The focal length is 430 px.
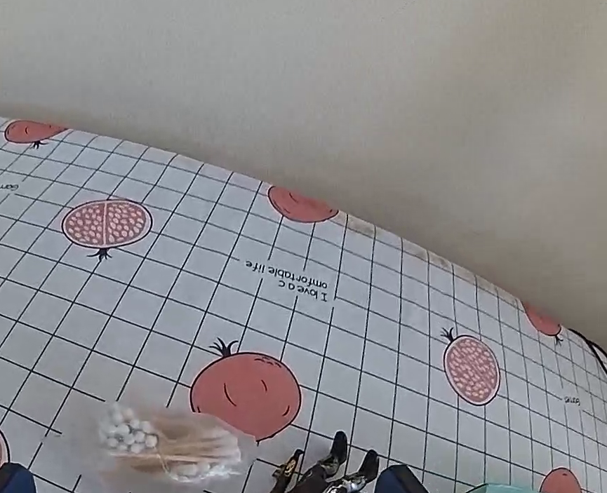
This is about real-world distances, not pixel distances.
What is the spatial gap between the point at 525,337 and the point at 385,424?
0.22 m

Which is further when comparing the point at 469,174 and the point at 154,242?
the point at 469,174

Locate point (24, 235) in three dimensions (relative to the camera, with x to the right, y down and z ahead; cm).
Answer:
(-20.8, -1.7, 28.1)

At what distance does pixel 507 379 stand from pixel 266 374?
0.23m

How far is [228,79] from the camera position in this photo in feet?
1.41

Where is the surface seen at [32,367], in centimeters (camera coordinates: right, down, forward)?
(-16.3, 6.9, 21.8)

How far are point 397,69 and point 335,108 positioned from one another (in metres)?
0.08

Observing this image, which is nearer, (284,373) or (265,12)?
(284,373)

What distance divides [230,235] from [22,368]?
0.625 ft

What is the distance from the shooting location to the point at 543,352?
1.305 feet

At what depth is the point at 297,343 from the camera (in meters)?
0.30

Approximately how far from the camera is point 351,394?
0.933 ft

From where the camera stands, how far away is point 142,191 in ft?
1.16

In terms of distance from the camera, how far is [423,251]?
1.412 ft

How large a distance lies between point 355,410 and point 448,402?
0.09 meters

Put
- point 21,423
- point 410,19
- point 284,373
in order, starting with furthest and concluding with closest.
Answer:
point 410,19 → point 284,373 → point 21,423

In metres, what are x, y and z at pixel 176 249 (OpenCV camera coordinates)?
(-0.095, 0.001, 0.319)

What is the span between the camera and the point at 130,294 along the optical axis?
10.92 inches

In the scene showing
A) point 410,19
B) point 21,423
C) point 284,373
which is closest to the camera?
point 21,423

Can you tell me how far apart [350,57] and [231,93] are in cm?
13.0

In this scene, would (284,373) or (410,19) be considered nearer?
(284,373)

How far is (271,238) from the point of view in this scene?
0.36 m

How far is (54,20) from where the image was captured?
37.5cm
